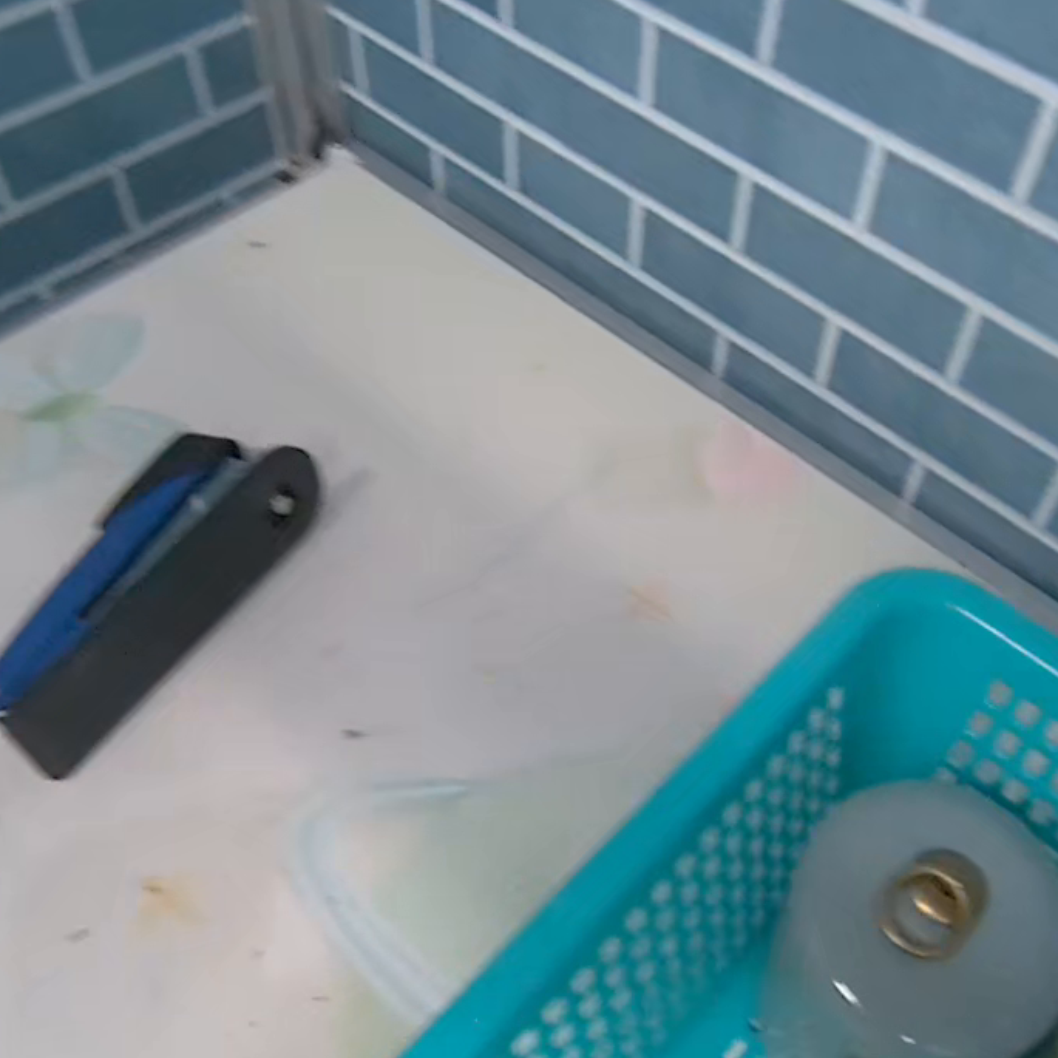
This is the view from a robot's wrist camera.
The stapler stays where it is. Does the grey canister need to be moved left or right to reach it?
Left

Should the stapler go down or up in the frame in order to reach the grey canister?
Down

